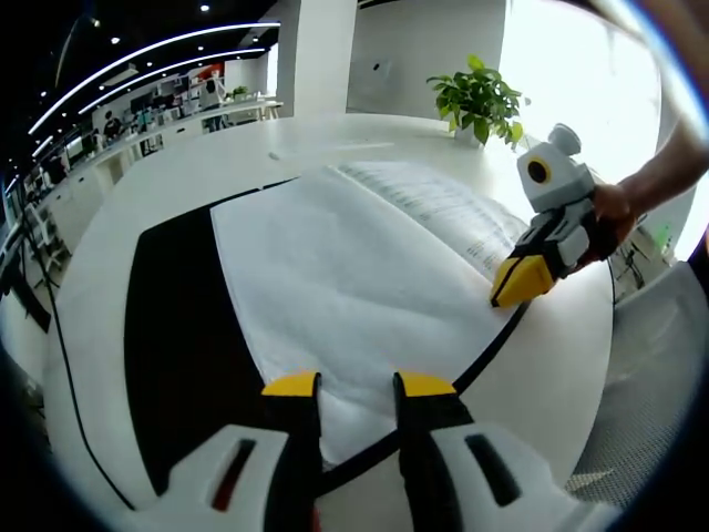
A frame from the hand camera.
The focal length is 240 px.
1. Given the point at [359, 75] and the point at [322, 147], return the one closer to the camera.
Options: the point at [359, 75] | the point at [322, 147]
the point at [322, 147]
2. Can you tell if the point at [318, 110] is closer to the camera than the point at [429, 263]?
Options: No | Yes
No
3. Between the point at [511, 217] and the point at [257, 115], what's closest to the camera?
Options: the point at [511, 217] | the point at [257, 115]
the point at [511, 217]
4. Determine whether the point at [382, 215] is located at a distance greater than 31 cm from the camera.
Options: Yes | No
No
